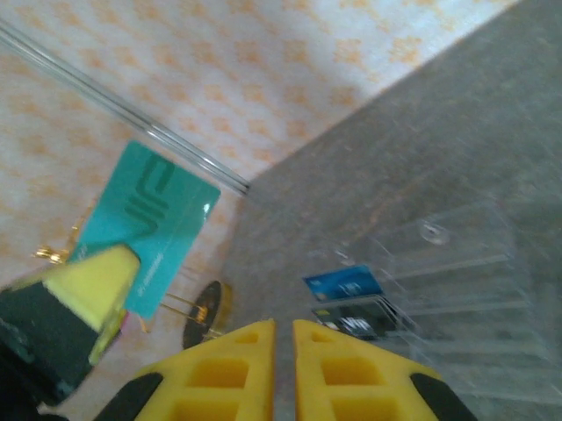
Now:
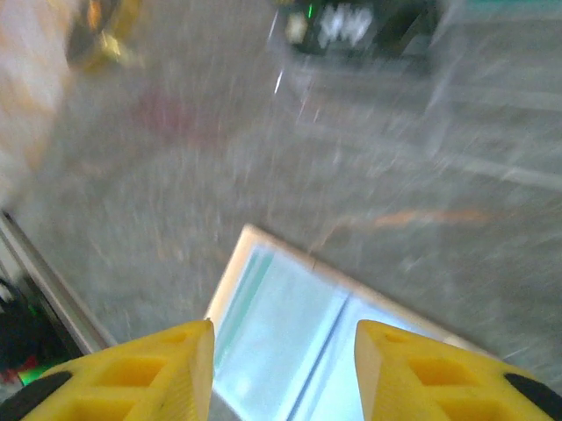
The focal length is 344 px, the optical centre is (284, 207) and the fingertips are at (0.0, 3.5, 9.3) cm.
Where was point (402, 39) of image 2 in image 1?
[385, 331]
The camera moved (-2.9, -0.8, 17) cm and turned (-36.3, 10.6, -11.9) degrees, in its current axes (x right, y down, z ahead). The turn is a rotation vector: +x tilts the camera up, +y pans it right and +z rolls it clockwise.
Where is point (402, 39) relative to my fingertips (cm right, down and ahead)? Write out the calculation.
In image 1: (385, 331)
Lens distortion: small
Corrected for the turn = (385, 331) rotated by (36.3, -10.6, 11.9) degrees = (312, 117)
Parallax in x = 312 - 402 = -90 px
Pixels from centre = 312 - 284 = 28 px
Depth = (focal length × move right - pixels from centre × move ahead) / parallax = (344 × (-2.9) - 28 × 17) / (-90) = (-997.6 - 476) / (-90) = -1473.6 / (-90) = 16.4 cm
Right of the camera = (x - centre x) × depth / focal length = (402 - 284) × 16.4 / 344 = 5.6 cm
Down from the camera = (y - centre y) × depth / focal length = (39 - 207) × 16.4 / 344 = -8.0 cm
Offset = (right, down, depth) - fingertips = (5.6, -8.0, 16.4) - (0.0, 3.5, 9.3) = (5.6, -11.5, 7.1) cm
Between the fingers? no
